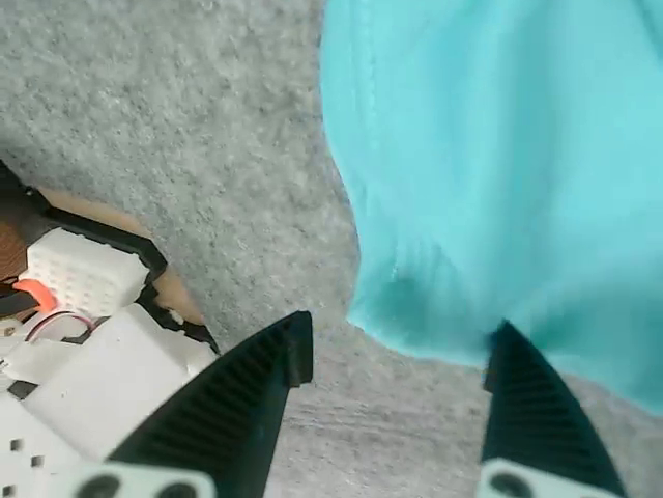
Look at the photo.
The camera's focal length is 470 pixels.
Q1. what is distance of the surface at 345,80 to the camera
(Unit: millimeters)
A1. 114 mm

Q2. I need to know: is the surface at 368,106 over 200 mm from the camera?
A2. nope

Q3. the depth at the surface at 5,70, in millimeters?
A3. 165 mm

